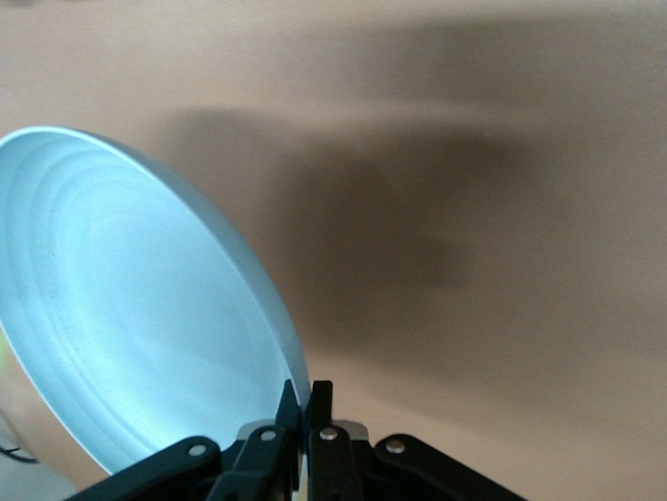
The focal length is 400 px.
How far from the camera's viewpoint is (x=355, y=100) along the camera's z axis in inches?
8.19

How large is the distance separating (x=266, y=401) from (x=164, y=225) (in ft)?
0.30

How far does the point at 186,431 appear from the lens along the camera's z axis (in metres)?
0.22

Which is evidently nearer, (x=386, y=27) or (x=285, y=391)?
(x=285, y=391)

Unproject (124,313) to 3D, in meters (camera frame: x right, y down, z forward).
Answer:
(-0.113, 0.033, 0.215)

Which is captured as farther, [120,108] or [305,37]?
[120,108]

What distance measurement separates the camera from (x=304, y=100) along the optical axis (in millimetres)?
221

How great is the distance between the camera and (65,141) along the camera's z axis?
16.4 centimetres

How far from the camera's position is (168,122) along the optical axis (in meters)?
0.27

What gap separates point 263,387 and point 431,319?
4.37 inches

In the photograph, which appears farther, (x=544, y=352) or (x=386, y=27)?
(x=544, y=352)

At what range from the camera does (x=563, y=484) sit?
0.26 metres

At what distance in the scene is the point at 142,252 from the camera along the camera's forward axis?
0.619 ft

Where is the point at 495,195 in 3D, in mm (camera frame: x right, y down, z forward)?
(78, -28, 198)

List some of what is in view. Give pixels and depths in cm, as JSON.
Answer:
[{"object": "plate", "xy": [137, 313], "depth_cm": 21.1}]

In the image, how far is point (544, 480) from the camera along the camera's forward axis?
0.861 feet

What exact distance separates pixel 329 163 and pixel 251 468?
0.555ft

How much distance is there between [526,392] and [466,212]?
118 millimetres
